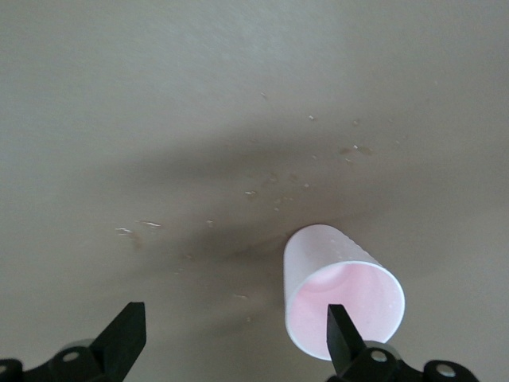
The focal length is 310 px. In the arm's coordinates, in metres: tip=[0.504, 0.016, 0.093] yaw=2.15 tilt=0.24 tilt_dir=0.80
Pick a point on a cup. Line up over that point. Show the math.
Cup: at (354, 286)
Where the gripper would land: (238, 230)
Gap right in the picture ≈ 0.092 m
Gap up in the picture ≈ -0.037 m
Picture right, in the arm's axes = (cos(yaw), sin(yaw)) = (cos(2.15), sin(2.15)) = (-0.547, 0.837)
Picture up, in the arm's axes = (-sin(yaw), cos(yaw)) = (-0.837, -0.547)
Move = gap right × picture right + gap up × picture up = 0.092 × (-0.547, 0.837) + (-0.037) × (-0.837, -0.547) = (-0.019, 0.097) m
Goal = tip + move = (0.504, 0.016) + (-0.019, 0.097) = (0.485, 0.113) m
Distance to move = √((-0.019)² + 0.097²) = 0.099 m
Lined up to begin with (within 0.02 m)? 0.099 ≥ 0.02, so no
